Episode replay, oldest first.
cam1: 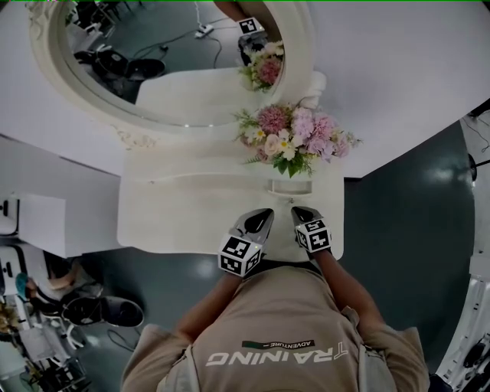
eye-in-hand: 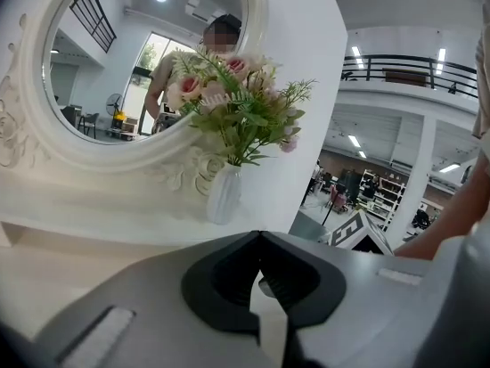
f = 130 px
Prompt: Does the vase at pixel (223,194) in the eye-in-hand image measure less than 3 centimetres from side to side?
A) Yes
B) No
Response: B)

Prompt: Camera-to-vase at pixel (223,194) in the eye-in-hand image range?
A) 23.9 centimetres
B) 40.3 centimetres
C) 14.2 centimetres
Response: A)

